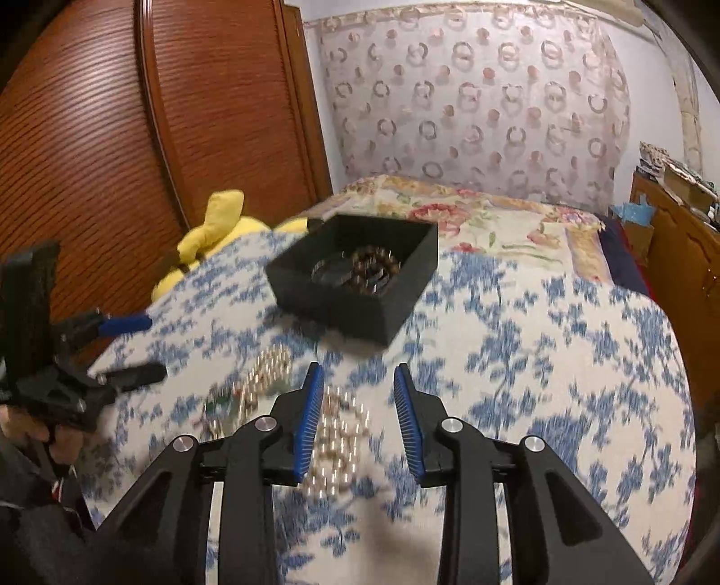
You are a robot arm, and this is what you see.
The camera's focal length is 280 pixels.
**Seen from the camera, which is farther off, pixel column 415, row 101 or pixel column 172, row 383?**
Pixel column 415, row 101.

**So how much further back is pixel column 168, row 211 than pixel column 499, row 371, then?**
56.2 cm.

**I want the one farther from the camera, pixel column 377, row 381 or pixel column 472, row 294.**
Pixel column 472, row 294.

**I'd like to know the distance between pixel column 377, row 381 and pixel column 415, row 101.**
210.4 cm.

